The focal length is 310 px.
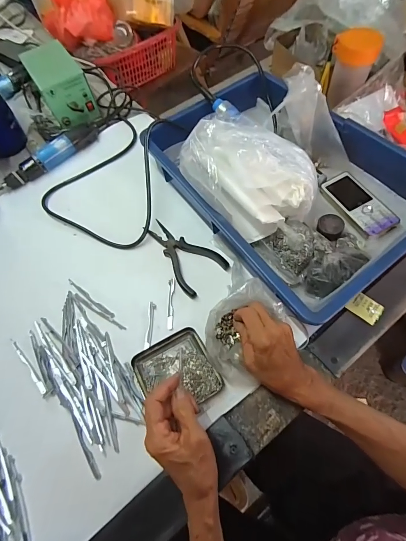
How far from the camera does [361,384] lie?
101.8 cm

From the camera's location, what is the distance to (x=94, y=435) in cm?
38.3

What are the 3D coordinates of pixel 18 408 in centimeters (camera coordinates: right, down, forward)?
(-24.9, 18.6, 41.4)

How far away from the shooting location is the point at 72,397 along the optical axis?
0.403m

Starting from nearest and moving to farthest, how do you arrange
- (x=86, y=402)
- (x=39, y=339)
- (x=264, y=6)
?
(x=86, y=402)
(x=39, y=339)
(x=264, y=6)

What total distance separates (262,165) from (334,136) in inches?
5.94

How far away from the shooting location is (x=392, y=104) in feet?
1.938

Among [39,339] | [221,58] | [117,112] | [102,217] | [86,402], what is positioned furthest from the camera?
[221,58]

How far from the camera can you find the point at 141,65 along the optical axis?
0.865 metres

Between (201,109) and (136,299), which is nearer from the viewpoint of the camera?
(136,299)

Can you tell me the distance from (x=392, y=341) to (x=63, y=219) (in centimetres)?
107.9

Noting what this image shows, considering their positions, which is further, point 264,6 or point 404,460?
point 264,6

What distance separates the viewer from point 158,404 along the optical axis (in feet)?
1.007

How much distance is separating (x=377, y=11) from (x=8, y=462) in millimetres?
1007

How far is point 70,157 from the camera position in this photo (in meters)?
0.623

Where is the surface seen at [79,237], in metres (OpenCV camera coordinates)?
(-0.215, -0.058, 0.537)

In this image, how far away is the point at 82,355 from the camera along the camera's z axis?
431mm

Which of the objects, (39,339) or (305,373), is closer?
(305,373)

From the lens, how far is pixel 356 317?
0.428 m

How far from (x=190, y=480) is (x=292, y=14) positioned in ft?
3.124

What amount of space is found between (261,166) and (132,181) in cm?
25.2

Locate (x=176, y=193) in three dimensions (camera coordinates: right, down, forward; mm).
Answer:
(-48, -139, 555)

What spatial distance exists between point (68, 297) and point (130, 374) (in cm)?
16.2
